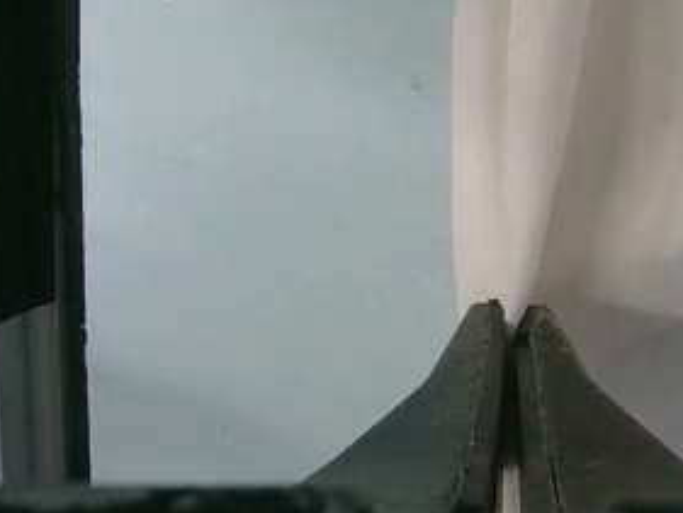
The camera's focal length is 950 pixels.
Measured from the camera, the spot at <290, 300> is 0.19 metres away.
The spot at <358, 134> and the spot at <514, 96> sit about 0.04 metres from each other.
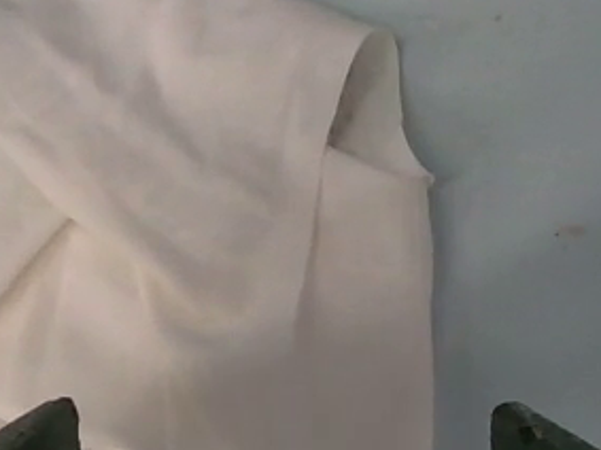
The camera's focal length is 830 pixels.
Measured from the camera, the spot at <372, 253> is 0.19 metres away.
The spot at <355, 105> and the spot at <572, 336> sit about 0.07 metres from each other.
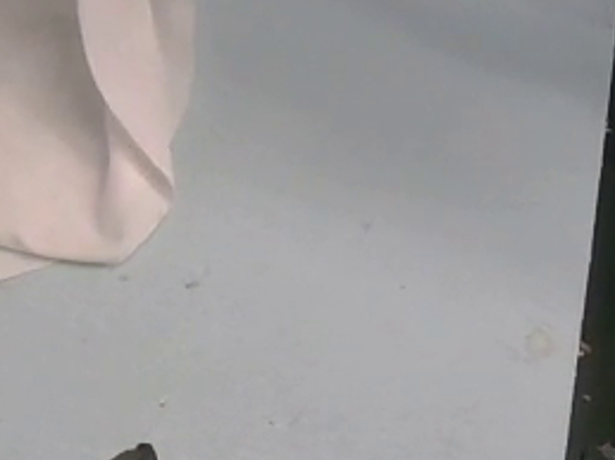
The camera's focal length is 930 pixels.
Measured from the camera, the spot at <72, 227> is 0.29 metres away.
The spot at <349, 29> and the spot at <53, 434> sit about 0.18 metres from each other.
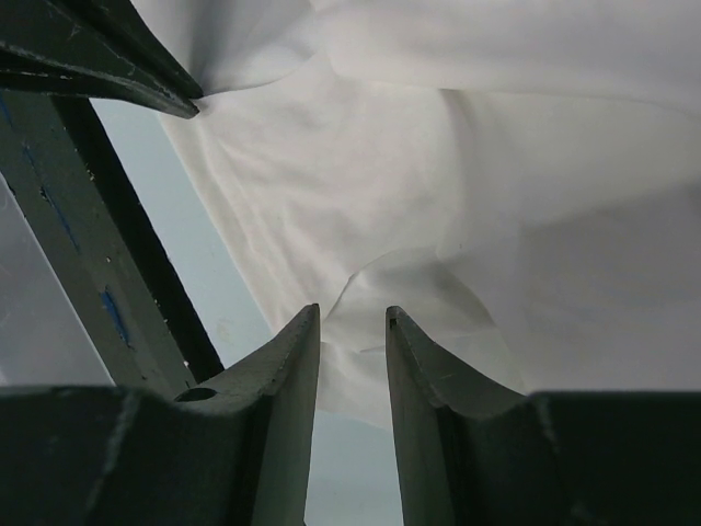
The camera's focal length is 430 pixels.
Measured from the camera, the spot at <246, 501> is 0.06 metres away.
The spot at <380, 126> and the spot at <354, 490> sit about 0.19 metres from each other.
